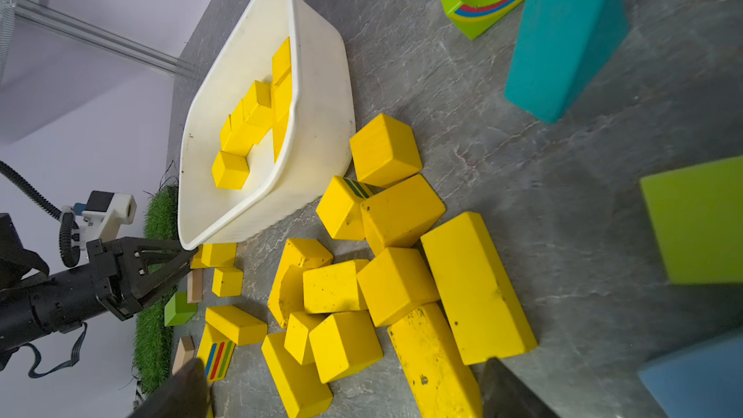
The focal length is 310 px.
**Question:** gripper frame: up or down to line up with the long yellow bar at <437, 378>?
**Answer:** Down

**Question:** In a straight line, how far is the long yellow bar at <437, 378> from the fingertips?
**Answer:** About 3.2 inches

